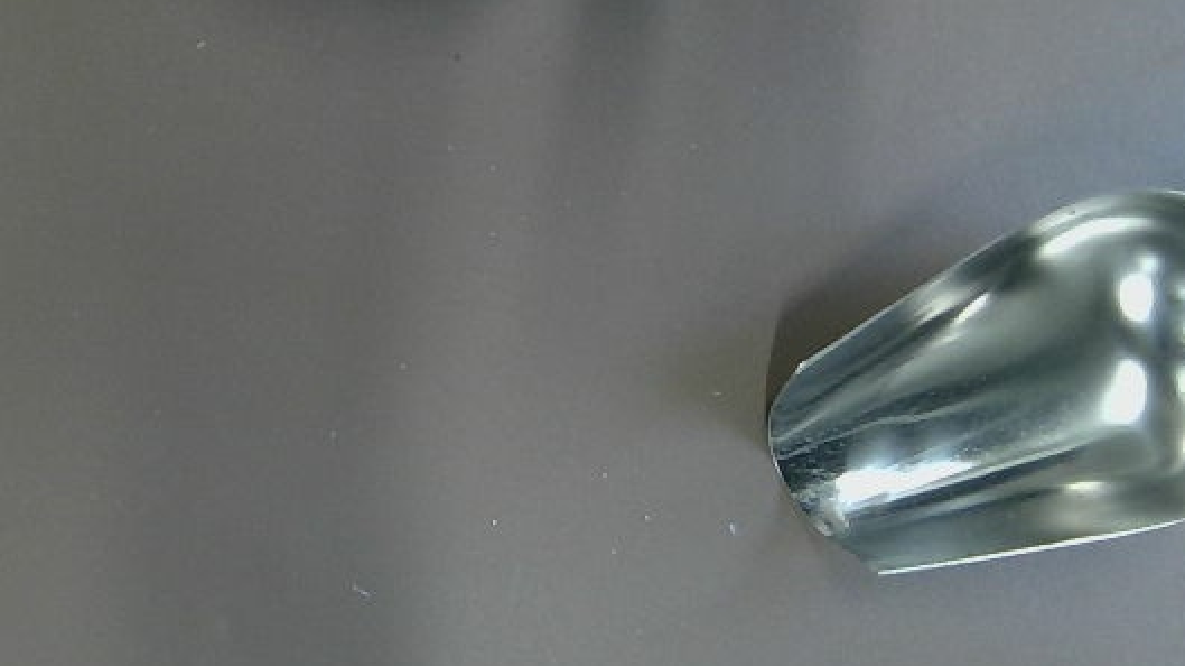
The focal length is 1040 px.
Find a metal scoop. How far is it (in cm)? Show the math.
Position in the image: (1033, 391)
Endpoints: (995, 241), (1048, 549)
Apparent size = √((1048 - 995)² + (549 - 241)²) = 313 px
Real size ≈ 9.9 cm
Distance from the camera = focal length × real size / apparent size = 1040 × 9.9 / 313 = 32.9 cm
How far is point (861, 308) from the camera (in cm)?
33.2
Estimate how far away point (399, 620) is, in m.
0.328
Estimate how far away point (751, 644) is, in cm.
33.4
